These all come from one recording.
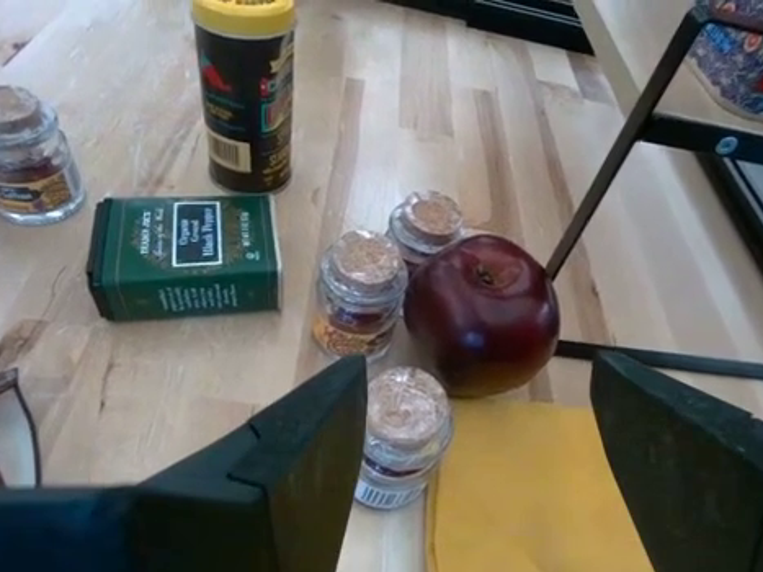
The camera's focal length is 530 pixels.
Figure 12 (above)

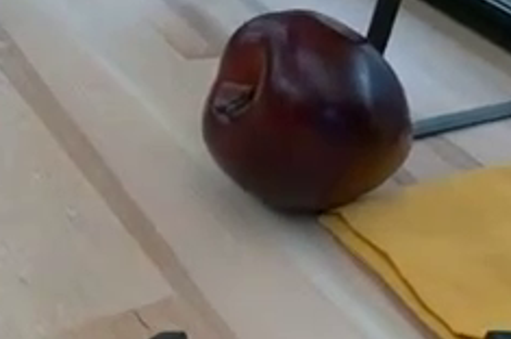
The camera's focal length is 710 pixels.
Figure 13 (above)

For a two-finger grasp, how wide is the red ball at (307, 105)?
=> 0.073 metres
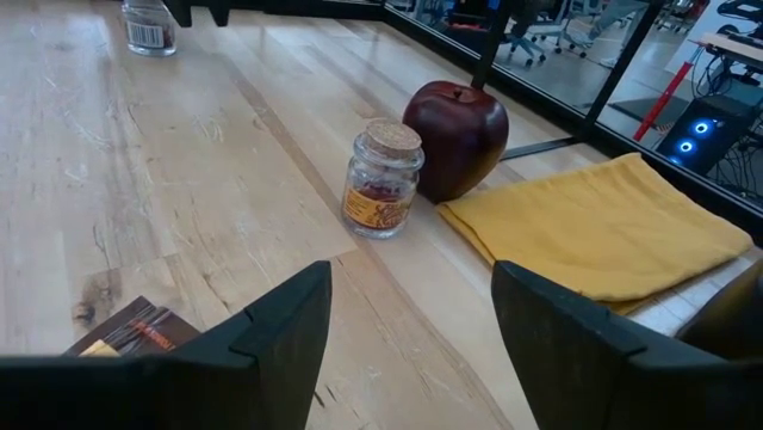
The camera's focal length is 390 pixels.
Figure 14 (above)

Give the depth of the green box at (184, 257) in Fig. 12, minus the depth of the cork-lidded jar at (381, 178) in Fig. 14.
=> 0.035 metres
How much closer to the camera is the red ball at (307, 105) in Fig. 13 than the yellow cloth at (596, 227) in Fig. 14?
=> 0.047 metres
